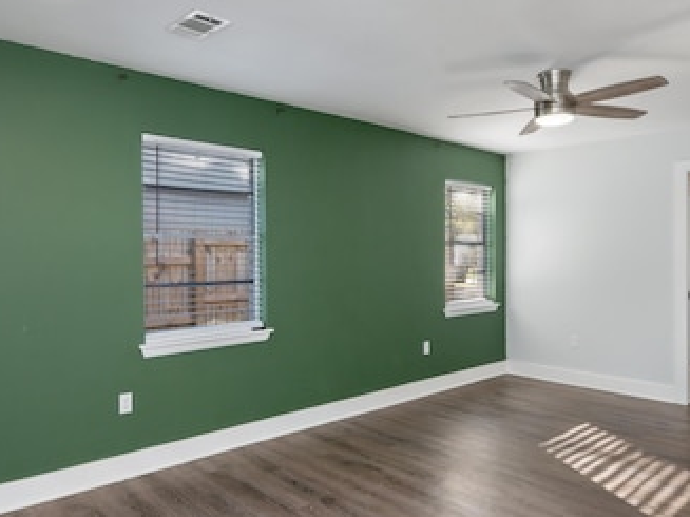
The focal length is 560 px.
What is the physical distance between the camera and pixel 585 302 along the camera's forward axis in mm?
5819

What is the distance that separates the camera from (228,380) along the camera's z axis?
3.92m

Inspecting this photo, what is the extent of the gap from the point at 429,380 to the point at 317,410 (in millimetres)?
1414

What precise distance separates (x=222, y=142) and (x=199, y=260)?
2.74 ft

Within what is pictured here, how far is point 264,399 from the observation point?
4.13m

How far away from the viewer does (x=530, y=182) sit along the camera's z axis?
6199mm

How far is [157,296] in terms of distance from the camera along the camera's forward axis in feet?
11.9

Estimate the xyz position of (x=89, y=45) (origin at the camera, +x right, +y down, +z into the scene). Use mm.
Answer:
(-1411, -1176, 3033)

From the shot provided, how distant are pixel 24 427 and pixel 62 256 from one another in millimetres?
952

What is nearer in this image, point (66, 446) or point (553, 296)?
point (66, 446)

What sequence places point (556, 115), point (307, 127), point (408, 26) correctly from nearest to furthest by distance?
point (408, 26)
point (556, 115)
point (307, 127)

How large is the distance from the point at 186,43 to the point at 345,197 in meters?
2.00

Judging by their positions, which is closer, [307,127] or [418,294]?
[307,127]

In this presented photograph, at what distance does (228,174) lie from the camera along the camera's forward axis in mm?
3993

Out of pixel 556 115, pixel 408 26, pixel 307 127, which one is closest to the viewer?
pixel 408 26

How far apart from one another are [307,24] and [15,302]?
2138 mm

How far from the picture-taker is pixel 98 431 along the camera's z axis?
10.9ft

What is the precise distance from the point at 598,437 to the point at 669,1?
3.03m

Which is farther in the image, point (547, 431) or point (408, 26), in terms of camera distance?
point (547, 431)

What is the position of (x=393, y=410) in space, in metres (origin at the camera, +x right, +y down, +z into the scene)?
(0.41, 1.31, 4.93)

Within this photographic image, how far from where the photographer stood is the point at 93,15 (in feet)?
8.71

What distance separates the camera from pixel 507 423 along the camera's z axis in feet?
15.1

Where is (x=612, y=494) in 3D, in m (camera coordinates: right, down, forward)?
(1.50, 1.33, 3.26)
